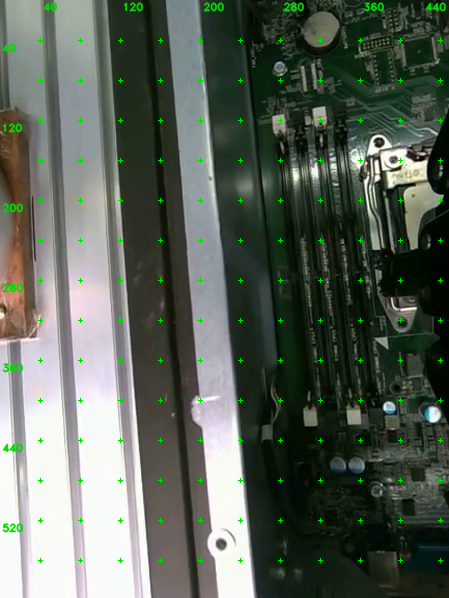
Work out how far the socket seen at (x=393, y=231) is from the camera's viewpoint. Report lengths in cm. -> 20.5 centimeters
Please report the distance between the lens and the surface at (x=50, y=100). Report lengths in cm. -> 28.6 centimeters
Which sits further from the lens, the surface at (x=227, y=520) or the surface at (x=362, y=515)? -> the surface at (x=362, y=515)
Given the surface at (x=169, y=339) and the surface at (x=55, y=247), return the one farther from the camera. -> the surface at (x=55, y=247)
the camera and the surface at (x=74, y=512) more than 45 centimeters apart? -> no
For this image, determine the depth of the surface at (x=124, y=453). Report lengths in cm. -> 25.3 centimeters
